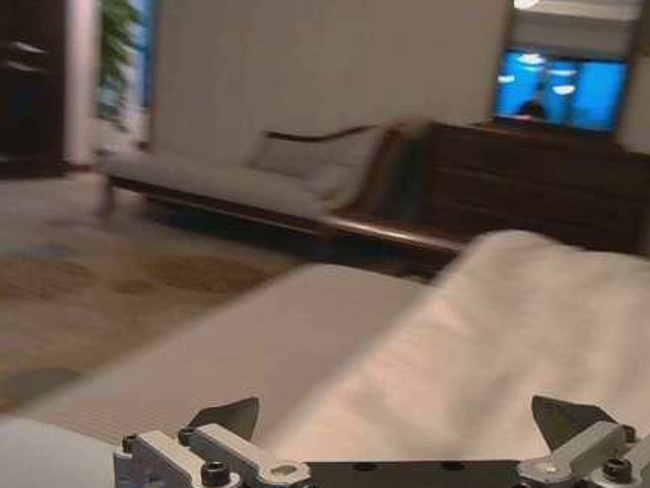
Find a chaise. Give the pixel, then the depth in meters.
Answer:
(241, 179), 3.312 meters

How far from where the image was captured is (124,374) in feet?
3.189

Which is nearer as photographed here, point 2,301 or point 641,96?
point 2,301

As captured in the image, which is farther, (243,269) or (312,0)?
(312,0)

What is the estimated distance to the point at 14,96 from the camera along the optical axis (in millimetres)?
4118

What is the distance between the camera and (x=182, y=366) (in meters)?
1.022

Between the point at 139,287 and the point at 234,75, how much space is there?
5.986 feet

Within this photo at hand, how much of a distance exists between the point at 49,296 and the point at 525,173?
2196 mm

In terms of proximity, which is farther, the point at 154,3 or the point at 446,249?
the point at 154,3

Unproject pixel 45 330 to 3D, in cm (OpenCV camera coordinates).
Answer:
(-94.0, 29.4, 208.2)

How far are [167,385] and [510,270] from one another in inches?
28.27

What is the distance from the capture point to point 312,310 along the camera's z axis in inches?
53.59

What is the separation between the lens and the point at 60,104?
440.4 cm

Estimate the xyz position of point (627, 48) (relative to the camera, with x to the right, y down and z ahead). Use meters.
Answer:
(1.581, -1.022, 3.078)

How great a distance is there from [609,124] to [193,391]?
2.954 metres

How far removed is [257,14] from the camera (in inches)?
149.33

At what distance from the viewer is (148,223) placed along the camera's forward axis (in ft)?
11.896

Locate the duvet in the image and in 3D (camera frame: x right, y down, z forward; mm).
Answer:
(606, 340), at (420, 145, 864)

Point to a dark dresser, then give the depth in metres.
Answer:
[545, 189], 2.917 metres

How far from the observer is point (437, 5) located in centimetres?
340.1
